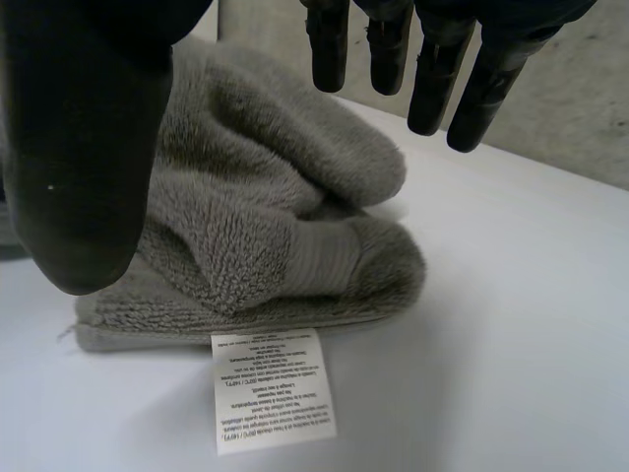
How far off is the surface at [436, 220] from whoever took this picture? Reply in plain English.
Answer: The estimated depth of the surface at [436, 220] from the camera is 17.2in.
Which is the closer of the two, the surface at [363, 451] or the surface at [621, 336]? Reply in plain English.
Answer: Between the surface at [363, 451] and the surface at [621, 336], the one more in the foreground is the surface at [363, 451].
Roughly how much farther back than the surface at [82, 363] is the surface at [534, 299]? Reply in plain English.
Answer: The additional distance from the camera to the surface at [534, 299], beyond the surface at [82, 363], is 3.8in.
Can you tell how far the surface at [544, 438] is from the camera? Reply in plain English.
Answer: The distance between the lens and the surface at [544, 438] is 10.7in.
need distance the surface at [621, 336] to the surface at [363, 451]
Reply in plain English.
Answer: The real-world distance between the surface at [621, 336] and the surface at [363, 451] is approximately 10.3in.
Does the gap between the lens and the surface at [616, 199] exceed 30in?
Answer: no
